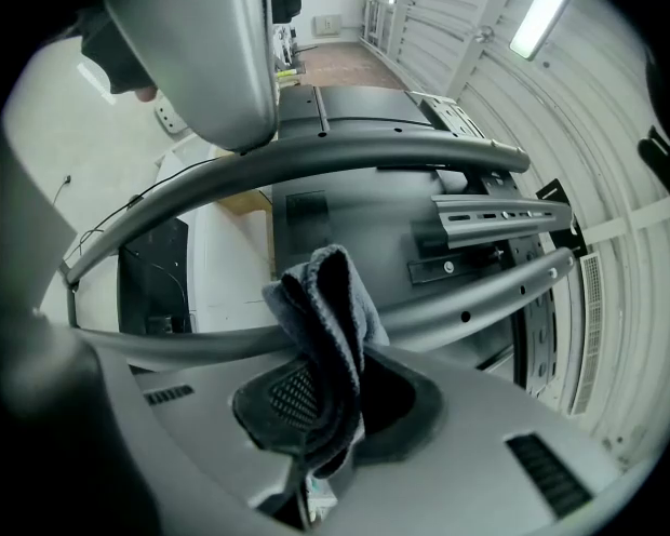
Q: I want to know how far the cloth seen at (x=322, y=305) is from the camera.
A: Close to 7.6 cm.
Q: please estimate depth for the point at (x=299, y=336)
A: Maybe 8.7 cm.
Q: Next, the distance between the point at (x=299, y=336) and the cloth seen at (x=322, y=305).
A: Approximately 2.7 cm.
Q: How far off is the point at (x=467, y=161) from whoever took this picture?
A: 17.0 cm from the camera.
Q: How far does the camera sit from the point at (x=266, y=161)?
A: 15.1 cm from the camera.
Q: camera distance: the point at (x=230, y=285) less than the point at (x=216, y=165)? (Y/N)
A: N
